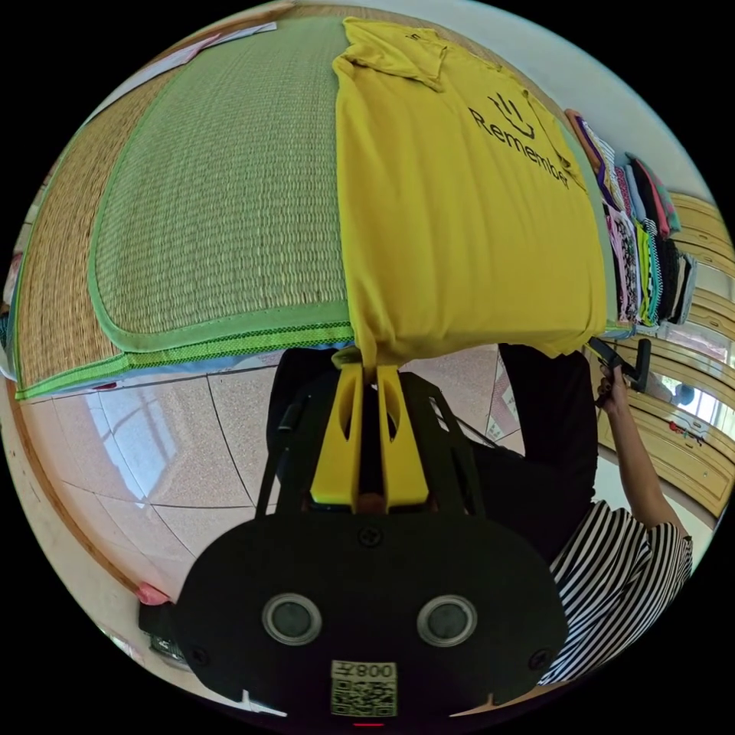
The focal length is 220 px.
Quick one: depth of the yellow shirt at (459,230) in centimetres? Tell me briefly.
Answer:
Estimated at 23.4 centimeters.
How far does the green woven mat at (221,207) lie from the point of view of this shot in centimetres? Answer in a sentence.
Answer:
The green woven mat at (221,207) sits about 15.4 centimeters away.
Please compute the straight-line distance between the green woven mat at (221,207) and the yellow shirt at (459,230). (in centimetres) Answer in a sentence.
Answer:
That's roughly 29.0 centimeters.
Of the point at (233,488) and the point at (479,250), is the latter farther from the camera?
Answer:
nope
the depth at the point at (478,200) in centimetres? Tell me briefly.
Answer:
23.1 centimeters or so.
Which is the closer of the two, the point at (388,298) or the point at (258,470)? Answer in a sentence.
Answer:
The point at (388,298) is nearer.
